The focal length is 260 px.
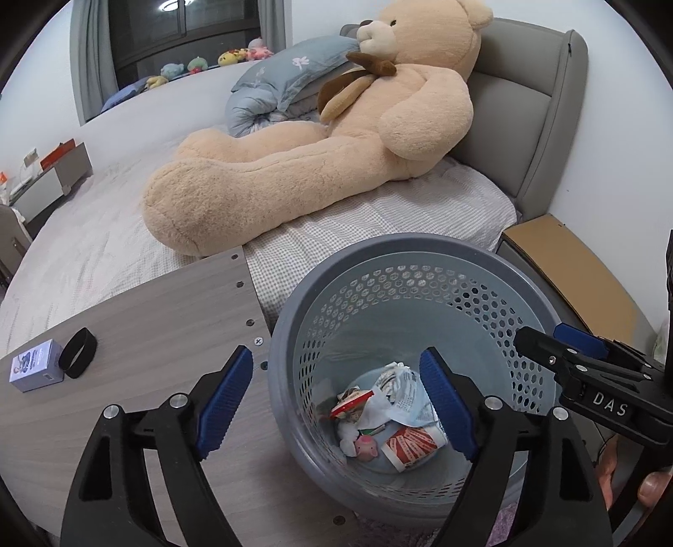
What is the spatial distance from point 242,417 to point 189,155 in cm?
60.0

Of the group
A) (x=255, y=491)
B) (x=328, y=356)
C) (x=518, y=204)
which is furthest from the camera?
(x=518, y=204)

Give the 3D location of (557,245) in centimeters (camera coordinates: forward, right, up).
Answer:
(54.5, 64.4, 10.5)

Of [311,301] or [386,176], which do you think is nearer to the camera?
[311,301]

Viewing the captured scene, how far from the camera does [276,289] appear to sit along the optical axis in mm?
401

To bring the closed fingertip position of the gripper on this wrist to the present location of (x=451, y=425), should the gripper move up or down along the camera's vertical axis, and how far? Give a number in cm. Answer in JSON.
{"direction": "down", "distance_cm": 1.8}

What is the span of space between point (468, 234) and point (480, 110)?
45.0cm

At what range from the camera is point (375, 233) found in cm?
48.3

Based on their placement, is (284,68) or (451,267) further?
(284,68)

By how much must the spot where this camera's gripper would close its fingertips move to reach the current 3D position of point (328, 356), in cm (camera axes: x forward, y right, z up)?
(16.0, -0.9, -5.1)

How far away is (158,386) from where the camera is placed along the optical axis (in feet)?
0.573

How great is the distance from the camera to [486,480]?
42 millimetres

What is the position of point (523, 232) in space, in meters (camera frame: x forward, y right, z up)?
(0.571, 0.518, 0.137)

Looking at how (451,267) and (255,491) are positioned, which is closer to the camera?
(255,491)

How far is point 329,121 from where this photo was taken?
65.3 centimetres

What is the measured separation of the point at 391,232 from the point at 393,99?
354 mm

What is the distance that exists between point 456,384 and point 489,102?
84.8 cm

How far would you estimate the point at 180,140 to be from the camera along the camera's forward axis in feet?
3.645

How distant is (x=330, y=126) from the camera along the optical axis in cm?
65.7

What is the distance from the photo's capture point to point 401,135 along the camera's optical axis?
1.367 feet

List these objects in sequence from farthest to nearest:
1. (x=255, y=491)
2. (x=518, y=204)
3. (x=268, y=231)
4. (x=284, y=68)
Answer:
(x=284, y=68) → (x=518, y=204) → (x=268, y=231) → (x=255, y=491)

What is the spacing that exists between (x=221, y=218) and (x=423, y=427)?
42.3 centimetres

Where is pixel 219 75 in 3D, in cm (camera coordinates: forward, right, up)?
(106.4, -71.4, 125.0)

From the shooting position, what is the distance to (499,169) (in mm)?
634

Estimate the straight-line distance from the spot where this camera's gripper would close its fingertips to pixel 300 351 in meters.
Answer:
0.090

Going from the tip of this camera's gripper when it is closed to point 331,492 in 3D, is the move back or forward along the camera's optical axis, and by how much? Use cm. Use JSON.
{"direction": "back", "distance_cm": 1.8}

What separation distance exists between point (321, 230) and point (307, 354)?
0.303 metres
